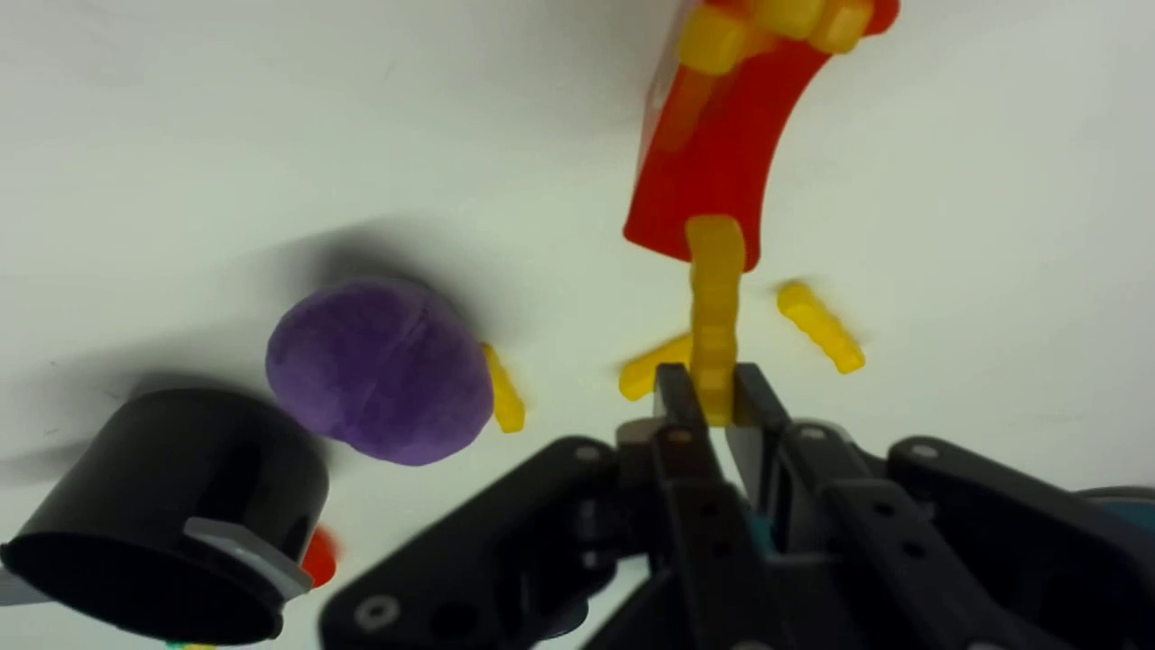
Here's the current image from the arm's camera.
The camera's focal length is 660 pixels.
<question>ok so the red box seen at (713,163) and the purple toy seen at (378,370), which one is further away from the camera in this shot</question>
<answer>The purple toy</answer>
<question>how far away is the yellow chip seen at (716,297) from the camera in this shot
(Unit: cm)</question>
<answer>15.8 centimeters</answer>
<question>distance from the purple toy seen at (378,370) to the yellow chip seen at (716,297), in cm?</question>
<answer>13.3 centimeters</answer>
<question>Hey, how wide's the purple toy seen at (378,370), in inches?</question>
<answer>3.4 inches</answer>
